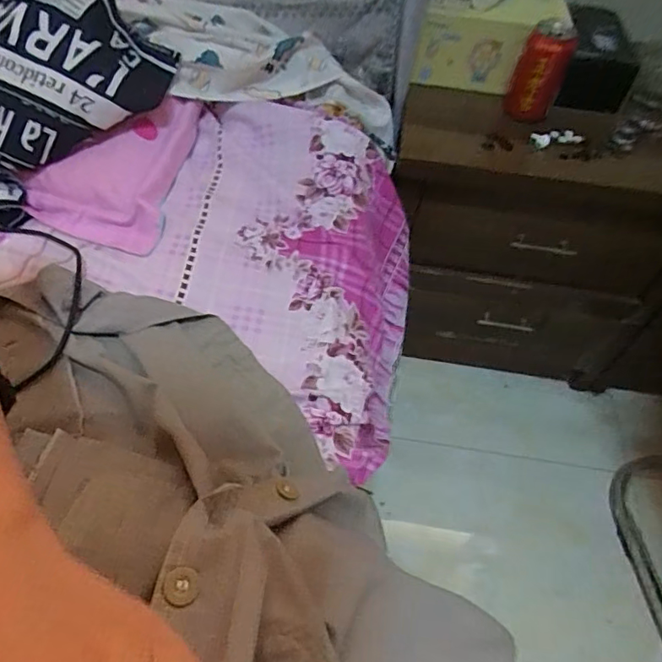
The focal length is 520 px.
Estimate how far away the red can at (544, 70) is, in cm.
69.9
